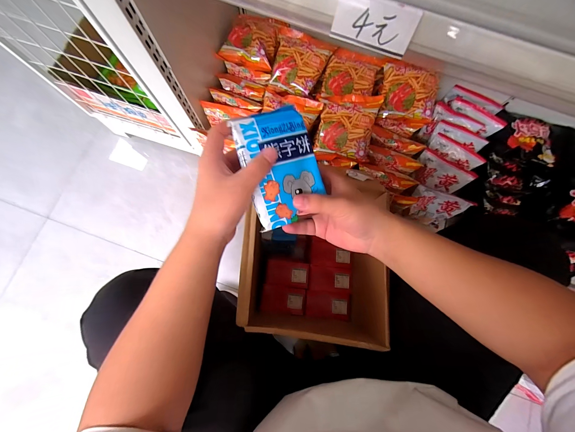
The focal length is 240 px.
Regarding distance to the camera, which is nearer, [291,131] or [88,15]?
[291,131]

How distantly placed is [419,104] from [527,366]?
52.0 centimetres

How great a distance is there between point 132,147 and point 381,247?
894 millimetres

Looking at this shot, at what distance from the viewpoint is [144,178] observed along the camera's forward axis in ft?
2.680

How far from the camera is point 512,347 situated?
10.68 inches

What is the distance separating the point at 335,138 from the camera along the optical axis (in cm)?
54.2

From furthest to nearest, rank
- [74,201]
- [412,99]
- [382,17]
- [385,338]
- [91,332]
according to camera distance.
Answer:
[74,201] > [412,99] > [385,338] > [91,332] > [382,17]

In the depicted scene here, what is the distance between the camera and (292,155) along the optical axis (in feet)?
0.942

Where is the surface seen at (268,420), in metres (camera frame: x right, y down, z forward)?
(-0.025, 0.263, 0.313)

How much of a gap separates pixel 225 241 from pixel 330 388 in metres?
0.261

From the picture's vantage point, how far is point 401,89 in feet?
1.837

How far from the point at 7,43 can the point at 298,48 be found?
60.7 centimetres

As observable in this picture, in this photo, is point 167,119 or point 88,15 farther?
point 167,119

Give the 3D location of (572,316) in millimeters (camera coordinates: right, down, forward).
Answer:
(283, 100, 241)

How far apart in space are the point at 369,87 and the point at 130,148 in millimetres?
788

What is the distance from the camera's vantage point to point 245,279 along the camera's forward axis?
0.406 m

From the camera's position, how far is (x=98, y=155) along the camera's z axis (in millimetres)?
821

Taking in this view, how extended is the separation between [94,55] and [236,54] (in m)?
0.279

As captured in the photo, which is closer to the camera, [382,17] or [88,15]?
[382,17]

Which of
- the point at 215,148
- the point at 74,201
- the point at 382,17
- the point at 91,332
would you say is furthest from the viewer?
the point at 74,201

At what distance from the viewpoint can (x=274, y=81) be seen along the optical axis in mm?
581

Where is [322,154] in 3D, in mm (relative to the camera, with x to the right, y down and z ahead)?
(83, -144, 570)

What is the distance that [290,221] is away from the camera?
28.6cm
